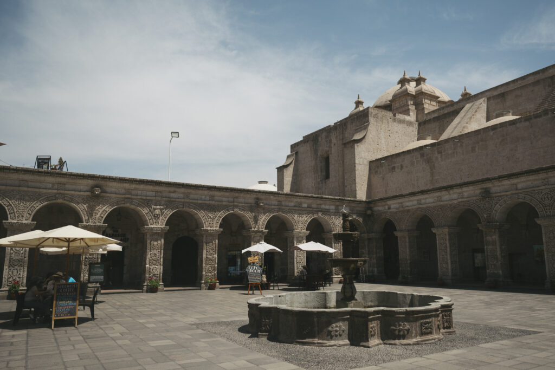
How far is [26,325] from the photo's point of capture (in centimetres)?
934

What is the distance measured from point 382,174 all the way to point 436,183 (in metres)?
4.16

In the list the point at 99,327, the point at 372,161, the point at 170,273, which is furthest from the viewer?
the point at 372,161

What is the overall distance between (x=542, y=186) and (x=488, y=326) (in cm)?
1003

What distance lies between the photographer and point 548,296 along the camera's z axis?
14500 mm

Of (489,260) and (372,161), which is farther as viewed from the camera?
(372,161)

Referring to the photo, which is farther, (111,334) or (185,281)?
(185,281)

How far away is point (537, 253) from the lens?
2041cm

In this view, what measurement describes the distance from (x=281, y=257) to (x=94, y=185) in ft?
41.0

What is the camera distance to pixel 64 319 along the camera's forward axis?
1006 centimetres

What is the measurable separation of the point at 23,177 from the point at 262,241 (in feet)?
36.6

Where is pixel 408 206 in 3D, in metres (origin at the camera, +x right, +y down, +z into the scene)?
(7.37, 1.22, 22.20)

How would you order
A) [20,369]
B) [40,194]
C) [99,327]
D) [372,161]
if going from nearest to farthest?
[20,369] < [99,327] < [40,194] < [372,161]

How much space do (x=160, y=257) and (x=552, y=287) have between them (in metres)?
16.3

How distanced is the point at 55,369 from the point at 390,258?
77.3ft

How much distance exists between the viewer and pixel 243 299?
15062mm

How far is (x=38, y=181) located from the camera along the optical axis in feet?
52.0

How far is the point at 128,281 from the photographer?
2059 cm

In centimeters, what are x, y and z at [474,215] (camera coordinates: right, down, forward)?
(1172, 184, 2345)

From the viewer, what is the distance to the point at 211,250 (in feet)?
63.6

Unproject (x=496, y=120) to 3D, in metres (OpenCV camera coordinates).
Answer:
(12.51, -3.68, 22.48)

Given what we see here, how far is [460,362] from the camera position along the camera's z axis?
596 cm
